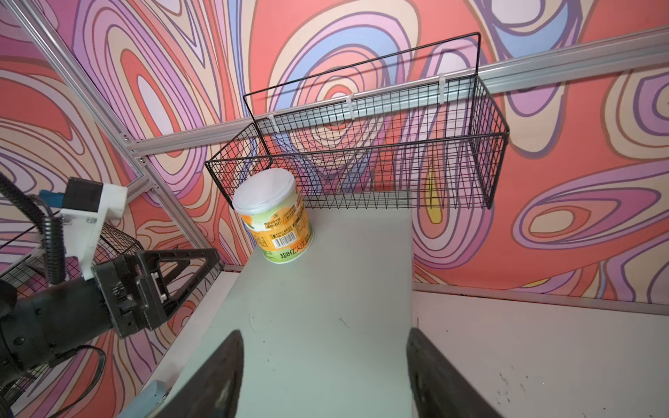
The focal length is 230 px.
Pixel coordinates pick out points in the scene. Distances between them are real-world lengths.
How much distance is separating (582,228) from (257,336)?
0.578 meters

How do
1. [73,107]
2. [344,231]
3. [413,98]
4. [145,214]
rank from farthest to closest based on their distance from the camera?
[145,214] > [73,107] > [413,98] > [344,231]

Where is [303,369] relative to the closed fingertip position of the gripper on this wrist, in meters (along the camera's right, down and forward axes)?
(-0.014, 0.078, 0.105)

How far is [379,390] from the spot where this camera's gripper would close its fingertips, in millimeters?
119

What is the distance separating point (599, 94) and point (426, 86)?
0.757ft

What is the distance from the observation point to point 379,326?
0.207m

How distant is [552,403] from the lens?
0.388 meters

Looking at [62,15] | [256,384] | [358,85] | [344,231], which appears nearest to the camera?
[256,384]

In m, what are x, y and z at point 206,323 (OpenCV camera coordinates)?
(-0.345, 0.325, 0.709)

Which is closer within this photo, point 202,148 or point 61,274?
point 61,274

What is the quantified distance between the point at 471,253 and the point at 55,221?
66.3 cm

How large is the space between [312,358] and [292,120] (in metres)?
0.356

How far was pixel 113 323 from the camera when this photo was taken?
211mm

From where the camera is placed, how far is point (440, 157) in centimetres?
43.3

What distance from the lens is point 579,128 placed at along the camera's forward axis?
0.347m

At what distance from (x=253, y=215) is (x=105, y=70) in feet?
1.972

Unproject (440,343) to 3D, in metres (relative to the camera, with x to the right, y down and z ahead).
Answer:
(0.255, 0.270, 0.496)

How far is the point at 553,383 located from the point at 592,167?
0.346 m

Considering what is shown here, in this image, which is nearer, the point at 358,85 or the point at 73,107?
the point at 358,85

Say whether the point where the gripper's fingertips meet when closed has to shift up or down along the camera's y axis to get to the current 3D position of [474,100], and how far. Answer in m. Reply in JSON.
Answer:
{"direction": "up", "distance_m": 0.189}

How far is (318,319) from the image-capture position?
22.9 cm

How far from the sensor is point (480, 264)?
0.540 m

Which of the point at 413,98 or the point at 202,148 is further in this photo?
the point at 202,148

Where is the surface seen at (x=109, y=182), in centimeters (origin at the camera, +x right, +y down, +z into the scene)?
(-55.1, -6.4, 61.4)

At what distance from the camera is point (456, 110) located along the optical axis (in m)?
0.381

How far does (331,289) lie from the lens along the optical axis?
24.9 cm

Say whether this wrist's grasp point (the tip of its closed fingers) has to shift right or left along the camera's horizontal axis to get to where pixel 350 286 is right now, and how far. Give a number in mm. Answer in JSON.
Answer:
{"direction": "right", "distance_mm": 31}
